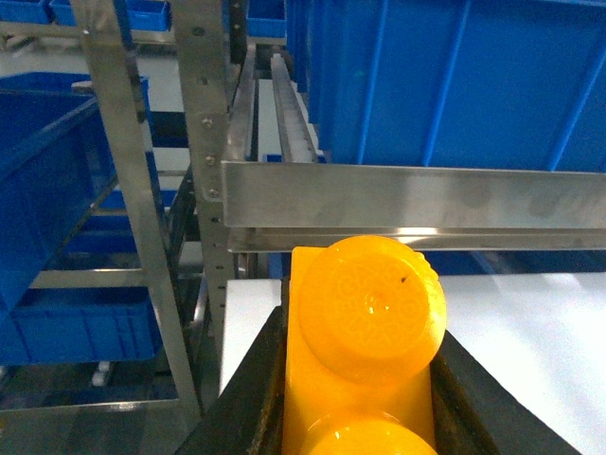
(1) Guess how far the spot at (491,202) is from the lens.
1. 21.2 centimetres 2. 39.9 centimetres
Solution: 2.
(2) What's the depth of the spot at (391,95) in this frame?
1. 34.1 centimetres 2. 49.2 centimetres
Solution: 1.
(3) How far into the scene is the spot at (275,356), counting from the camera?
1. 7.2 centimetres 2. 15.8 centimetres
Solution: 1.
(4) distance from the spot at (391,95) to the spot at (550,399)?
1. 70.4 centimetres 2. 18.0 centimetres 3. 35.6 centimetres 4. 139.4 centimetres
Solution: 3.
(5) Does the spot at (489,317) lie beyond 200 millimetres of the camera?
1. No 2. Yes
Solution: 2.
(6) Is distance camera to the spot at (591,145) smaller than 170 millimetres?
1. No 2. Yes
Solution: 1.
